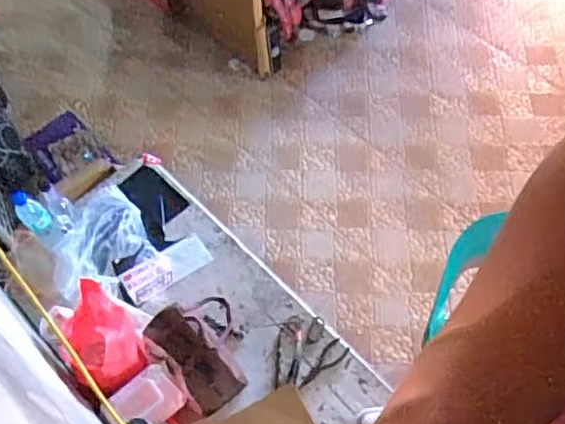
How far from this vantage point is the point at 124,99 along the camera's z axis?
244.5cm

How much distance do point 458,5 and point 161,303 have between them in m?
1.991

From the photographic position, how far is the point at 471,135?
2.429 meters

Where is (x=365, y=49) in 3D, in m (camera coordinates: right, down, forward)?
(0.347, -0.669, 2.741)

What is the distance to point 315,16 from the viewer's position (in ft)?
8.430

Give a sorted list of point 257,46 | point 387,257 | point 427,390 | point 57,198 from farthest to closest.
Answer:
point 257,46
point 387,257
point 57,198
point 427,390

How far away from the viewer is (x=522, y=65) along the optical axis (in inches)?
103.68

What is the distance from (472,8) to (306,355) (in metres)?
1.933

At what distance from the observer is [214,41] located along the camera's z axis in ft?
8.011

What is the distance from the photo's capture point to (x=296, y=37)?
255.8cm

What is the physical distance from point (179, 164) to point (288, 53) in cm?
64.6

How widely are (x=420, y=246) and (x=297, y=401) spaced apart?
3.463 feet

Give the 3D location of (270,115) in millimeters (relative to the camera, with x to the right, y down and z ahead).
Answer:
(-46, -359, 2450)

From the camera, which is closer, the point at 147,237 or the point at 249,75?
the point at 147,237

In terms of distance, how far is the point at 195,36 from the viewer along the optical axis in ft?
7.946

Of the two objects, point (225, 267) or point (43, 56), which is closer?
point (225, 267)

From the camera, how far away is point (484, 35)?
8.740ft

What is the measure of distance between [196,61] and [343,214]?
0.803m

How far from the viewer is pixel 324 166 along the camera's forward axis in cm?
233.1

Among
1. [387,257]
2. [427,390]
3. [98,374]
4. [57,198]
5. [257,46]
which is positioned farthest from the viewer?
[257,46]

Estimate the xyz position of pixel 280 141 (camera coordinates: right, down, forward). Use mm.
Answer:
(-8, -256, 2391)

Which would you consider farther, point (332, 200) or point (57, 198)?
point (332, 200)

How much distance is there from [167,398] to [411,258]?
4.001 ft
